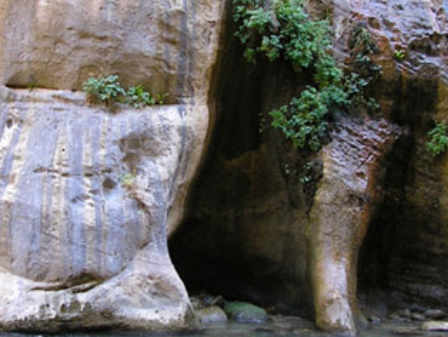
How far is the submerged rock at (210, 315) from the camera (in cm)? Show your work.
Edges: (197, 318), (226, 315)
Real span: about 32.2 cm
Span in the image = sqrt((226 - 197)^2 + (318 - 315)^2) = 29 px
Focal length: about 730 px
Distance = focal length * real span / span in the image = 730 * 32.2 / 29 = 810.6 cm
